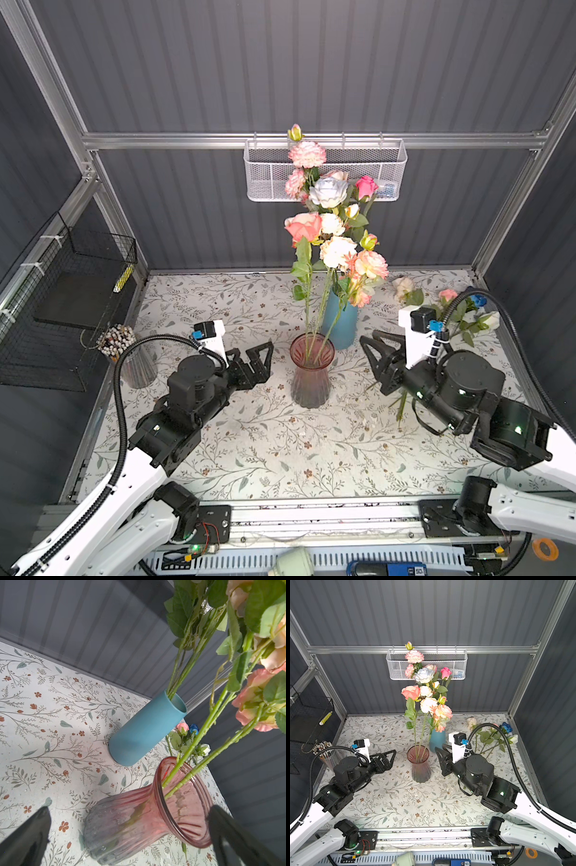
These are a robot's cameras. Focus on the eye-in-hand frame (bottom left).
The separation between the fingertips and the blue vase @ column 145, row 731 measures 274 mm.
